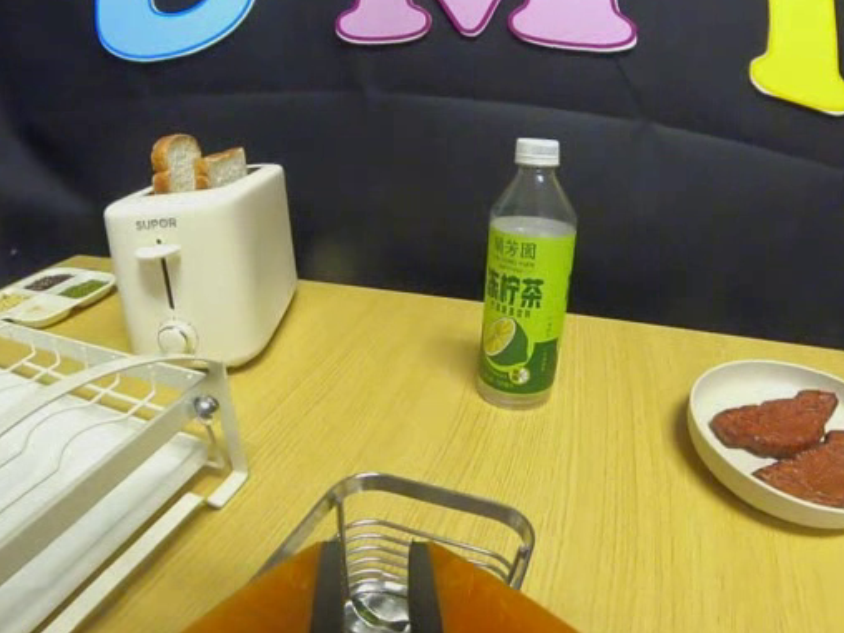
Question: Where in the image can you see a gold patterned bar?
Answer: The camera can't see the gold patterned bar from here.

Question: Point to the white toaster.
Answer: (200,269)

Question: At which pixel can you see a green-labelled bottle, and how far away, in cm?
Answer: (529,288), 34.4 cm

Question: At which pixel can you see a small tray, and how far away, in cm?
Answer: (49,294), 57.6 cm

